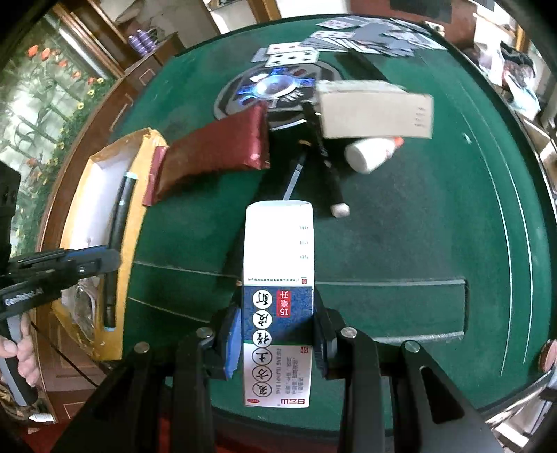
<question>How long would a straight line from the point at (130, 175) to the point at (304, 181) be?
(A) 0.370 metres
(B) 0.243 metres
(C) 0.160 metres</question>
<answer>(C)</answer>
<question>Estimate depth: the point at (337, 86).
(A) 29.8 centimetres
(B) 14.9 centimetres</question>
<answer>(B)</answer>
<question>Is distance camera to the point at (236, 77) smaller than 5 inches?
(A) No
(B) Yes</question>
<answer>(A)</answer>
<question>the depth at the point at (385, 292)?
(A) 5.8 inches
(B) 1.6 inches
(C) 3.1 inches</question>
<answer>(A)</answer>
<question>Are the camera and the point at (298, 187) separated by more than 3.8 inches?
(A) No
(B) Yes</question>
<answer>(B)</answer>
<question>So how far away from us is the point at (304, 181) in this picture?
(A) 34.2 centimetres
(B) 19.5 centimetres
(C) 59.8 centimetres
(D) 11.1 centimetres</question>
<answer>(B)</answer>
